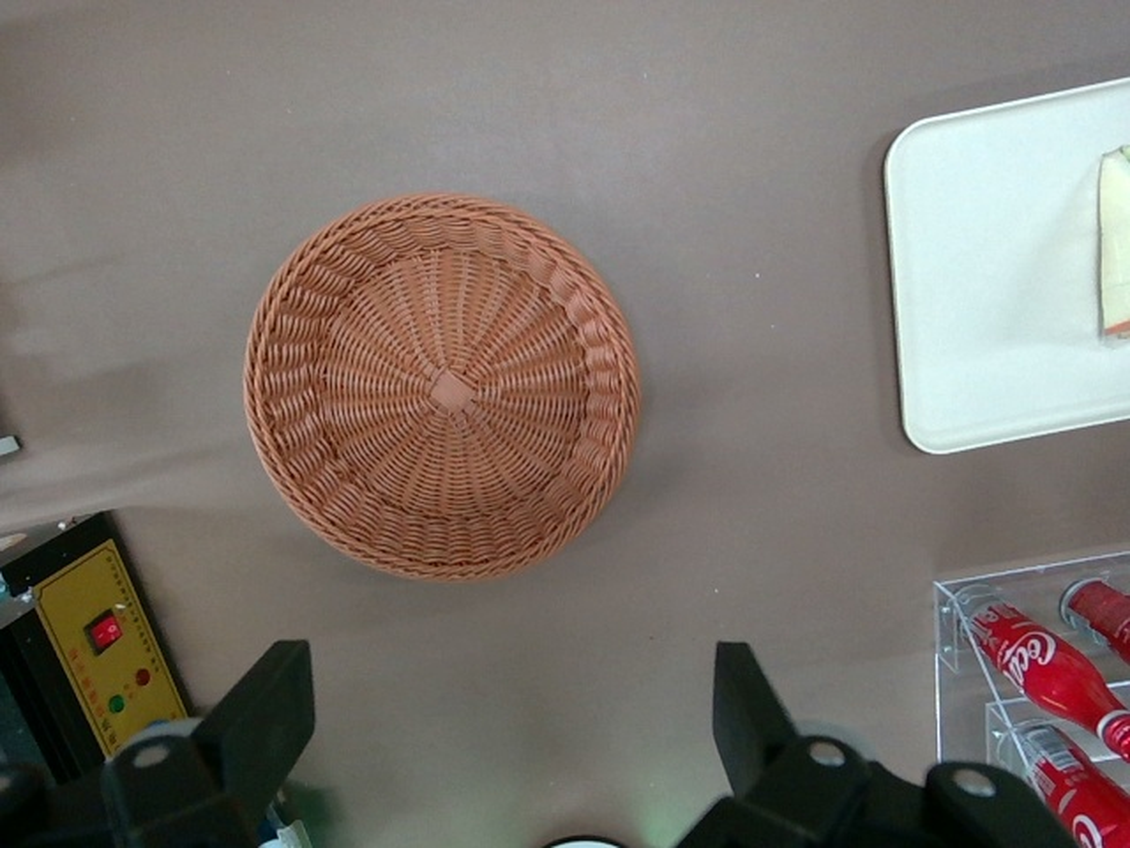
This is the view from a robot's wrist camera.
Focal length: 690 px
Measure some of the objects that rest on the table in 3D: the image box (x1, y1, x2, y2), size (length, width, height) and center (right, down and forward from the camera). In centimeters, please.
- round wicker basket: [244, 194, 639, 581], [28.2, 28.1, 5.7], [-8.9, -2.5, 53.5] cm

